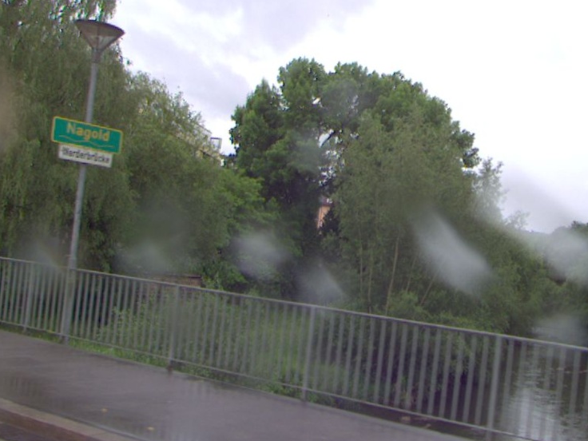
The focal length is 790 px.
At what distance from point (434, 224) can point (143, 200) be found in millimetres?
16074

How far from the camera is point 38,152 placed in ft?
103

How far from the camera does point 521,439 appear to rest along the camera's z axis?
281 inches

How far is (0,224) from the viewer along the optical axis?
3200cm

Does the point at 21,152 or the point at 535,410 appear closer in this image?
the point at 535,410

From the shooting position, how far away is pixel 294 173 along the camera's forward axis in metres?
70.8

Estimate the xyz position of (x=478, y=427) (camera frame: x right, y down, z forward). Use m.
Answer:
(1.78, 1.92, 7.38)

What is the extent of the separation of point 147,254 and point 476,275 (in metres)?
18.2

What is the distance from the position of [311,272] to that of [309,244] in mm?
2688

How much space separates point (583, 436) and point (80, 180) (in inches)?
1076

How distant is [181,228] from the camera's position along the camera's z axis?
47.8 m

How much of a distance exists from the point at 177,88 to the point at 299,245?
3191 centimetres

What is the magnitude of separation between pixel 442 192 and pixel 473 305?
6.02m

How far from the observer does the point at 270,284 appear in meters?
69.3

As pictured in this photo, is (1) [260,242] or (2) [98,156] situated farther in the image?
(1) [260,242]

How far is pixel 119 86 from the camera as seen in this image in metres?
37.6

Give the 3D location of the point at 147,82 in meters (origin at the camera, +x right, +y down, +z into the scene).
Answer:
(-8.02, -7.24, 45.25)

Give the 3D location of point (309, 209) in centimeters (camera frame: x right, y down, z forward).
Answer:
(160, -90, 7364)

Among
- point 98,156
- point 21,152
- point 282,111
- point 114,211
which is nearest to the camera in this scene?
point 98,156

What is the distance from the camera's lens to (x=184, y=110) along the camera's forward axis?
42.2 meters

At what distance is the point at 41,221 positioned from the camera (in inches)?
1237

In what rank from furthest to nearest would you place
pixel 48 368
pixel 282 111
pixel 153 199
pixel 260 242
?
pixel 282 111 → pixel 260 242 → pixel 153 199 → pixel 48 368

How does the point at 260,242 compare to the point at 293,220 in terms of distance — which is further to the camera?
the point at 293,220
